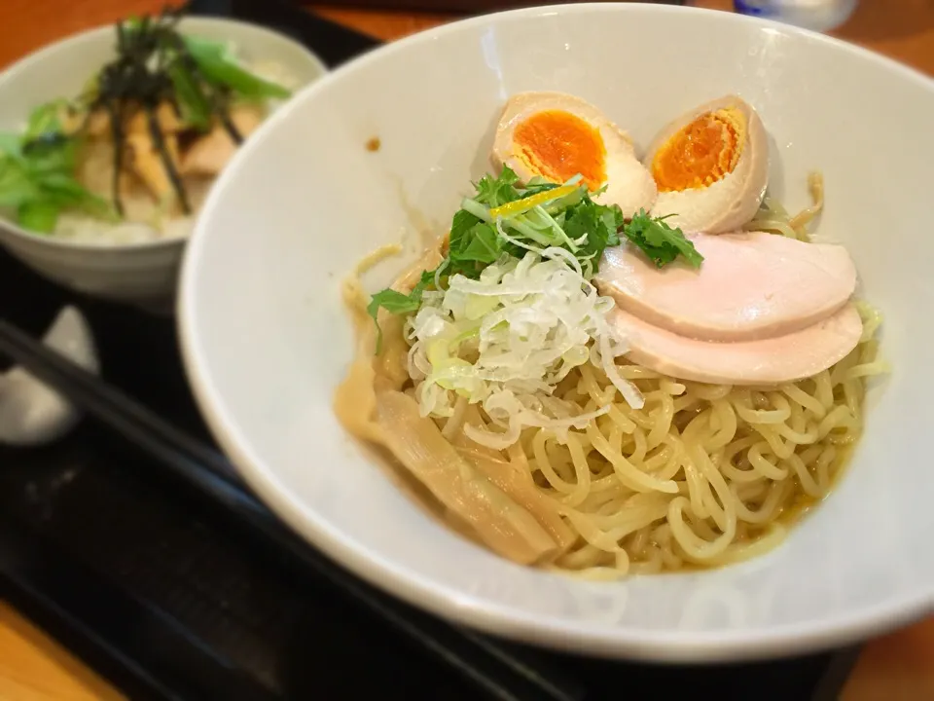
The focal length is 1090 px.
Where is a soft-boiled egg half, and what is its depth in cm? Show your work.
Location: (572, 147)
Edges: (502, 114), (656, 190)
Apparent size = √((656 − 502)² + (190 − 114)²) = 172 px
Real size ≈ 5.0 cm
Distance = focal length × real size / apparent size = 1090 × 5.0 / 172 = 31.7 cm
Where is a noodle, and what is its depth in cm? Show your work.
Location: (673, 456)
Edges: (358, 432), (860, 413)
Apparent size = √((860 − 358)² + (432 − 413)²) = 502 px
Real size ≈ 13.5 cm
Distance = focal length × real size / apparent size = 1090 × 13.5 / 502 = 29.3 cm
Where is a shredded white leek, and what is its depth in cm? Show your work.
Location: (515, 345)
Edges: (410, 364), (614, 327)
Apparent size = √((614 − 410)² + (364 − 327)²) = 207 px
Real size ≈ 5.5 cm
Distance = focal length × real size / apparent size = 1090 × 5.5 / 207 = 29.0 cm
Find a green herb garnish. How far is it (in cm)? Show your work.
Location: (539, 232)
Edges: (373, 296), (679, 229)
Apparent size = √((679 − 373)² + (296 − 229)²) = 313 px
Real size ≈ 8.4 cm
Distance = focal length × real size / apparent size = 1090 × 8.4 / 313 = 29.3 cm
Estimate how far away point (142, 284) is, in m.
0.39
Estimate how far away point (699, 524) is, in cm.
28.9
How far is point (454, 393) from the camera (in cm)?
29.4
